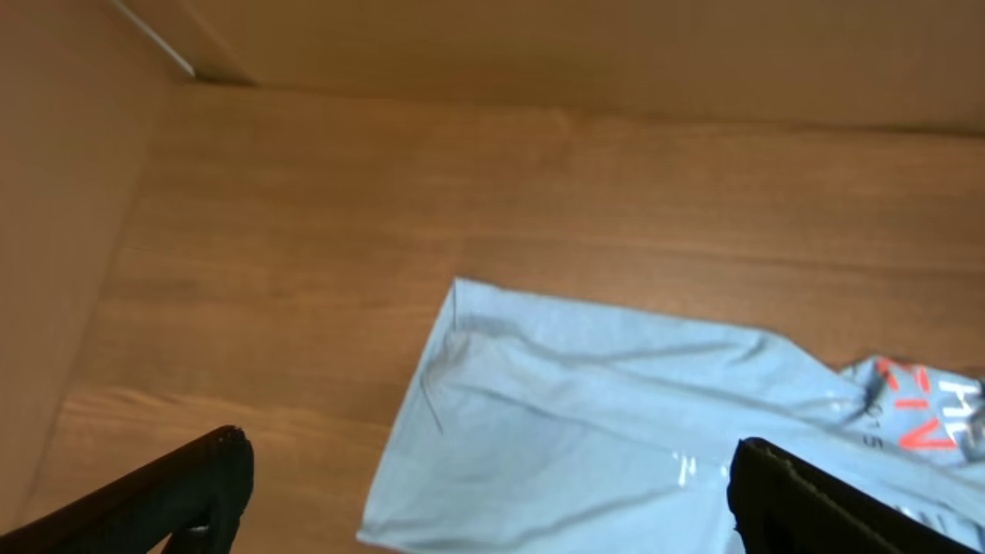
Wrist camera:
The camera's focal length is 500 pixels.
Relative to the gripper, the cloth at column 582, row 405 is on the right.
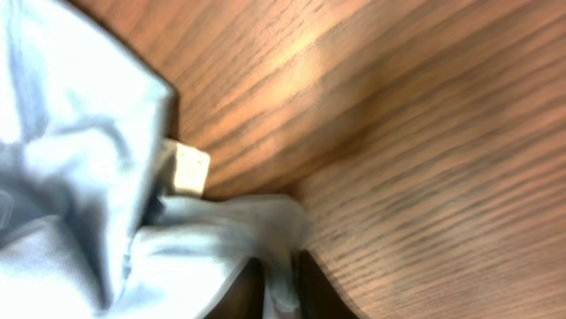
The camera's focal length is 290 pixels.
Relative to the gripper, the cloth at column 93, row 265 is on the left.
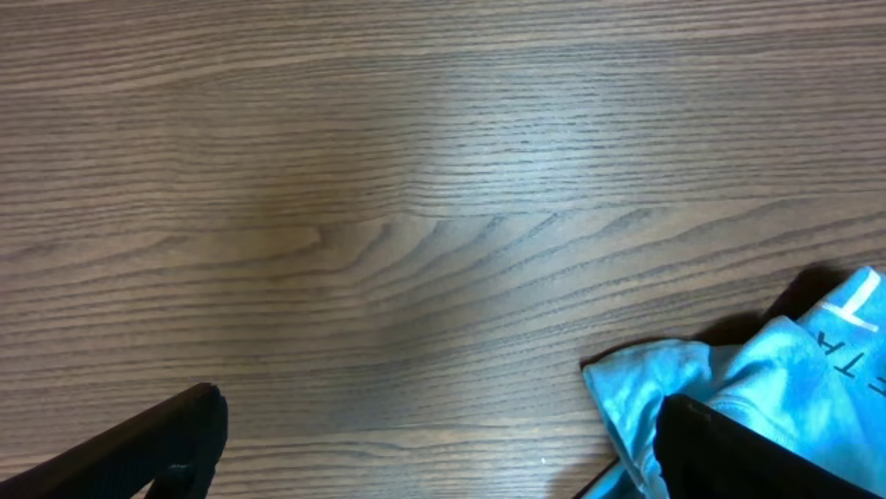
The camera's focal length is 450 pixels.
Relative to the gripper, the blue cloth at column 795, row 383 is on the right.
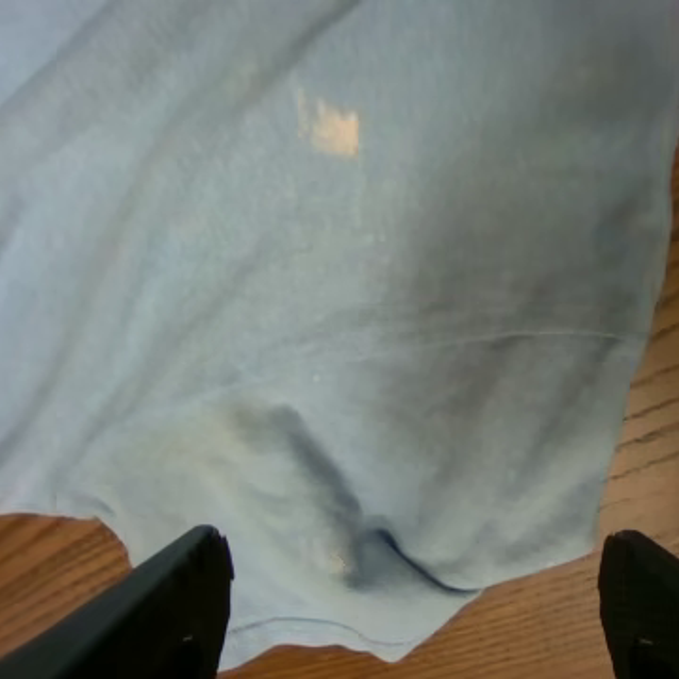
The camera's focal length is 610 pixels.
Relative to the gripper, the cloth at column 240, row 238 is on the left.
